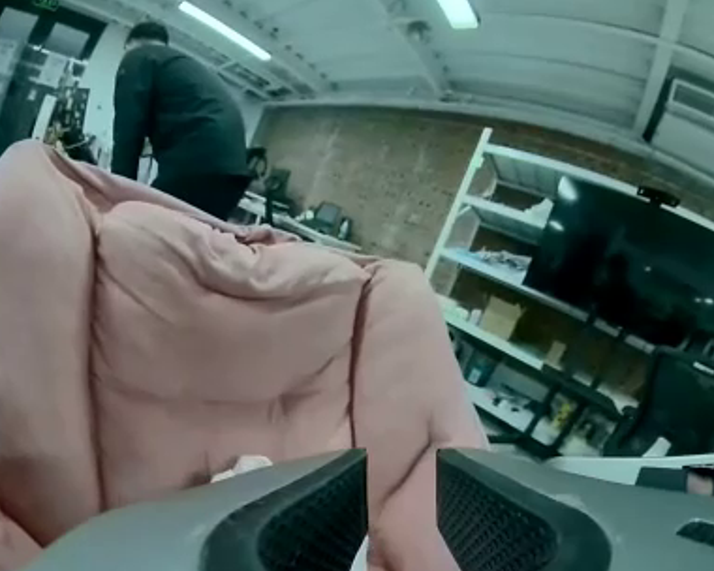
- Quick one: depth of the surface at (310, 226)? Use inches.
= 122.9
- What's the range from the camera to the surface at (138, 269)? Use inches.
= 10.3
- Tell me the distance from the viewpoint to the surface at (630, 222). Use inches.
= 45.9
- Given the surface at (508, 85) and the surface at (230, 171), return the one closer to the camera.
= surface at (230, 171)
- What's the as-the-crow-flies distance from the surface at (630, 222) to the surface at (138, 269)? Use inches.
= 77.8
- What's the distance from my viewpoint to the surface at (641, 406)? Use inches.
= 34.0
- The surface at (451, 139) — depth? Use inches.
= 105.8
